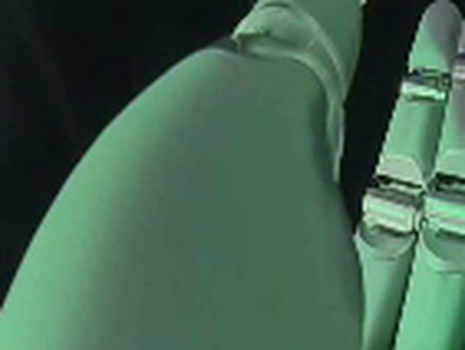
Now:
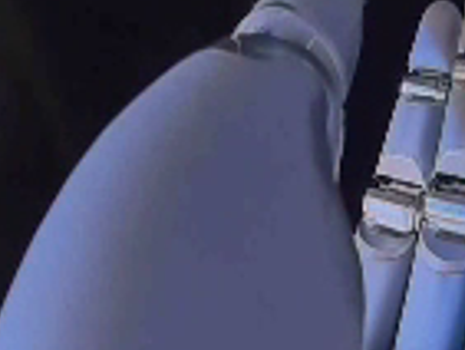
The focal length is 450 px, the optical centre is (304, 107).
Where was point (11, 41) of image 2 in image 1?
[20, 17]
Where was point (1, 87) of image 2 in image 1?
[10, 63]
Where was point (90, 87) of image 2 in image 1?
[100, 62]
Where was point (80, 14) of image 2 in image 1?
out of view
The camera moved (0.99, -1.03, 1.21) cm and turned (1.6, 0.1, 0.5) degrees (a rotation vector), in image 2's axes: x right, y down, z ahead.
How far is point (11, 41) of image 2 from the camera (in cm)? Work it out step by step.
Match in image 1: (20, 17)
Lens distortion: too large to triangulate
Depth by eye ≈ 68.6 cm
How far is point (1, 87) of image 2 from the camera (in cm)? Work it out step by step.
Match in image 1: (10, 63)
Lens distortion: too large to triangulate
Depth by eye ≈ 67.6 cm
